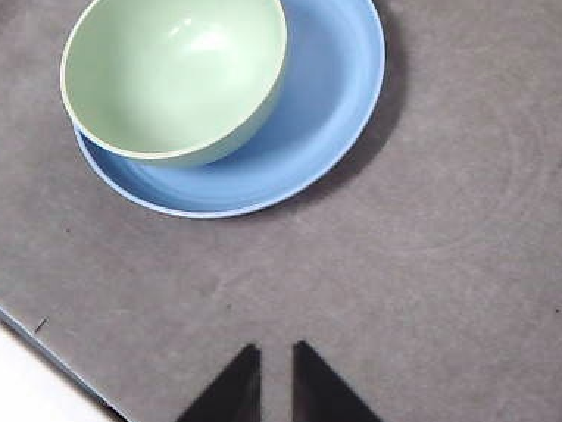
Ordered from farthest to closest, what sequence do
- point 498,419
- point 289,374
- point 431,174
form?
point 431,174, point 289,374, point 498,419

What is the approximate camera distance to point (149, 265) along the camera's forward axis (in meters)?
0.40

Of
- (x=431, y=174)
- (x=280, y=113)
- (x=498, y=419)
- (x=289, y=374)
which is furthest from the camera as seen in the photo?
(x=280, y=113)

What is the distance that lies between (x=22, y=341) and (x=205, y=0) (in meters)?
0.24

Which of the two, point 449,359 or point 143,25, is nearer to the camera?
point 449,359

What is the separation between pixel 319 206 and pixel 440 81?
10.7cm

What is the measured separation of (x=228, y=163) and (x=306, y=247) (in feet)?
0.24

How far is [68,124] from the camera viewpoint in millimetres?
447

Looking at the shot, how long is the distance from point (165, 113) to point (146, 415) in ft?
0.60

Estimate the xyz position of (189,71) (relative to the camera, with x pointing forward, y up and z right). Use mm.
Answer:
(433, 92, -60)

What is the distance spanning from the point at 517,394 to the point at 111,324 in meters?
0.22

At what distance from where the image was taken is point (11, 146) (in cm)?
44.8

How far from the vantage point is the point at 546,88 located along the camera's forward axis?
1.276 feet

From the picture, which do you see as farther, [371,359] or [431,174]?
[431,174]

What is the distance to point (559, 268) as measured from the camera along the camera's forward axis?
350mm

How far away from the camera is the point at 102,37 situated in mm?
412

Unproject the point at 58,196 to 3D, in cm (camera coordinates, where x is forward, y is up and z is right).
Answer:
(42.7, 1.0, -14.4)

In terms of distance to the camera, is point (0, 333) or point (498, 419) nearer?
point (498, 419)

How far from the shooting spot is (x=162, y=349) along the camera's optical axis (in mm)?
375

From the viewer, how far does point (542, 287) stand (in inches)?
13.72

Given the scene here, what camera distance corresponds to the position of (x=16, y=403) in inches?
14.91

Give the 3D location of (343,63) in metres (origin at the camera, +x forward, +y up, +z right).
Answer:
(0.413, 0.092, 0.039)

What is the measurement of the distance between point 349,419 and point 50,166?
0.39 m
